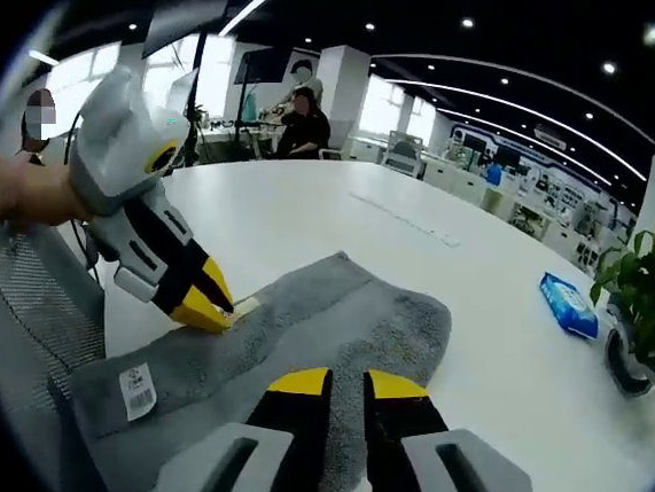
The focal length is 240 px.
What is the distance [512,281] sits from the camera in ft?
1.21

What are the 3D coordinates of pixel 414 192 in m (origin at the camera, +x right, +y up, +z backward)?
(0.315, 0.199, -0.826)

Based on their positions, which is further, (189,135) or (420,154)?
(420,154)

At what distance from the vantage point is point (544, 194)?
2106 millimetres

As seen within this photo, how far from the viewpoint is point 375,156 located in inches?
120.10

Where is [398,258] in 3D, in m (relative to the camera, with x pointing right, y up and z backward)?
(0.112, -0.020, -0.369)

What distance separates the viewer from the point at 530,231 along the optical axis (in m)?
3.53

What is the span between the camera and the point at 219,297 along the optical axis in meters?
0.19

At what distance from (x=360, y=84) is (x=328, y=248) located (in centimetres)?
454.3

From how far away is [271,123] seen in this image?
191.5cm

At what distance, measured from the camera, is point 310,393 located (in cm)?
7.7

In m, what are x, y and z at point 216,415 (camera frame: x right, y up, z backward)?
(-0.079, -0.114, -0.123)

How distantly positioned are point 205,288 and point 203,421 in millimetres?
107

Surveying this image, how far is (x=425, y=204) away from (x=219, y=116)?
13.022ft

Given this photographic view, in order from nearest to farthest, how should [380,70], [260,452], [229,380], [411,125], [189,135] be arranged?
[260,452] → [229,380] → [189,135] → [380,70] → [411,125]

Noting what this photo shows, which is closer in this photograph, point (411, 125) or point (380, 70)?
point (380, 70)

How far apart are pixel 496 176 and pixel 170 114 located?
3430 mm

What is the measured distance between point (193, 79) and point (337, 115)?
373.4cm

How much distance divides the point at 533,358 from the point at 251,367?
0.33 m

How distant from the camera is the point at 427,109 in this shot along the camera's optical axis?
551.2 centimetres

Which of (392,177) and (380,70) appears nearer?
(392,177)

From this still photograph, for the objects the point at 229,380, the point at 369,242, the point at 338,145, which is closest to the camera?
the point at 229,380

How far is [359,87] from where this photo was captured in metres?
3.75
